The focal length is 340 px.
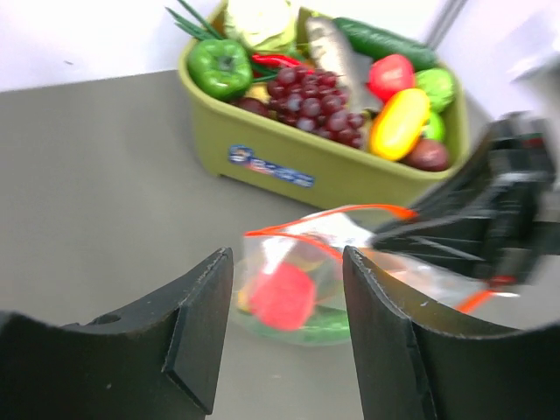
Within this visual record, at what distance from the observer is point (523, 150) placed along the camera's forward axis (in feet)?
0.612

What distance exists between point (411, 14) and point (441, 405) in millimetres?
957

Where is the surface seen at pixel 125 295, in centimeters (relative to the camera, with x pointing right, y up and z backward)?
(-19.4, -10.3, -41.5)

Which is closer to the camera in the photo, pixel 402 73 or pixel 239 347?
pixel 239 347

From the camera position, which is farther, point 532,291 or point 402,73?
point 532,291

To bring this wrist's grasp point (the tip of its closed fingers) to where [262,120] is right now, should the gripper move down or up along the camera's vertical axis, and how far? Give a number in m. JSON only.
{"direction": "up", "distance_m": 0.121}

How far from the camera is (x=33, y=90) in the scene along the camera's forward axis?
546 mm

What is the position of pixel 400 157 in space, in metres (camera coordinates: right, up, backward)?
(0.143, 0.065, -0.421)

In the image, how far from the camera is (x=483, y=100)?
2.736 feet

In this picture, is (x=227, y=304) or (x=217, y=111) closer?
(x=227, y=304)

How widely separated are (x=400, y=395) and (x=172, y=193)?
0.475m

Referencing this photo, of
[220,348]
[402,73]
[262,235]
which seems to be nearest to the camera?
[220,348]

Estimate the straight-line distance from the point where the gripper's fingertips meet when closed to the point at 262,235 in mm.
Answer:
118

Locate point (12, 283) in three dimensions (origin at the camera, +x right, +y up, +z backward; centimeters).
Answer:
(-31.8, -8.6, -39.5)

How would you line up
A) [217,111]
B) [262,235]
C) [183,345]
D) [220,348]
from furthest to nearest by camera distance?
1. [217,111]
2. [262,235]
3. [220,348]
4. [183,345]

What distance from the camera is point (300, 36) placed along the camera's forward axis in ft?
1.734

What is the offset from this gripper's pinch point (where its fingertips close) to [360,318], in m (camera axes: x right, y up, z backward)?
(0.023, -0.014, 0.043)

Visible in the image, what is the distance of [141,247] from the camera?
45.0 centimetres

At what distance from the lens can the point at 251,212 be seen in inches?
20.25

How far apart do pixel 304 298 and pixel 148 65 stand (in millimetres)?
529

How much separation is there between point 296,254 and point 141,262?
253 mm

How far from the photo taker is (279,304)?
31.6 centimetres

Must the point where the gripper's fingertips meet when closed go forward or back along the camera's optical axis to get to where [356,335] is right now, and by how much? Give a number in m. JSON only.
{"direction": "back", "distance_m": 0.037}

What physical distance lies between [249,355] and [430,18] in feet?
2.965

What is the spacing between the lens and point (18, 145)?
1.605ft

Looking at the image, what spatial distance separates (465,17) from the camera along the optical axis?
82.2cm

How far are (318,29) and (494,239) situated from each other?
0.401 meters
